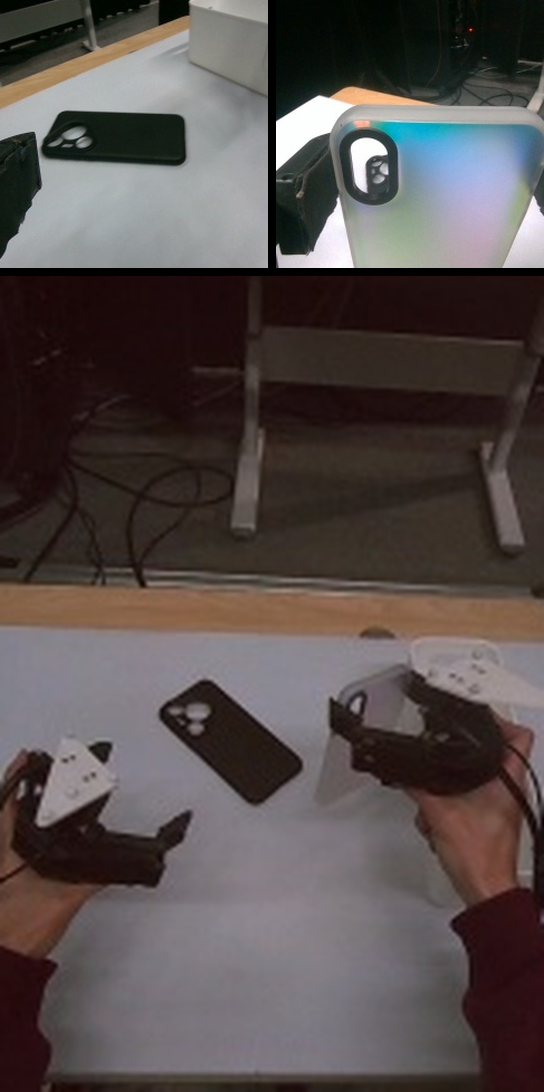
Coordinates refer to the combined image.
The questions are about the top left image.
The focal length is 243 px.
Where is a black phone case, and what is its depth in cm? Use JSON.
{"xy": [117, 137], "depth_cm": 28.0}
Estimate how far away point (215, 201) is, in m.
0.23
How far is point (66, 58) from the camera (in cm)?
179.8
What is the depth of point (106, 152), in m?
0.27
